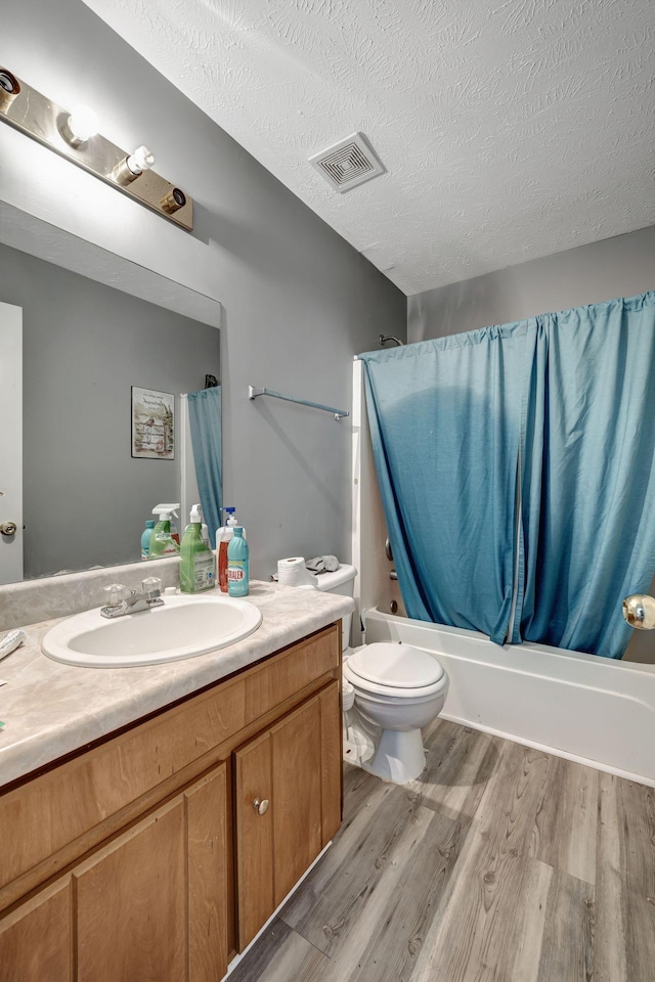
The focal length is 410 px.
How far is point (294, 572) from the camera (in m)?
1.587
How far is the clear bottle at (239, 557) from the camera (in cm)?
125.4
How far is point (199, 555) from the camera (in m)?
1.266
